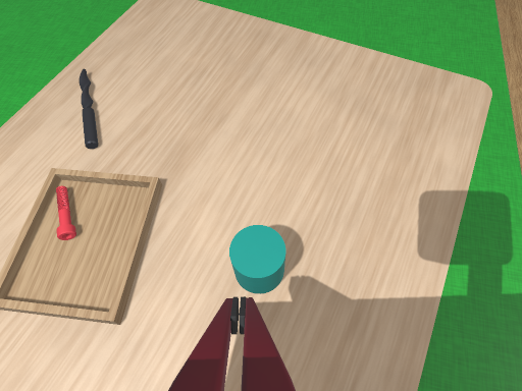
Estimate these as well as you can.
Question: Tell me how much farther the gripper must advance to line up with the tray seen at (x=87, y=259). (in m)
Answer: 0.098 meters

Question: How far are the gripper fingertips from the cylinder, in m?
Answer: 0.061 meters

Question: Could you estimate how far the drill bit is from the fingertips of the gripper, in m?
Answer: 0.245 meters

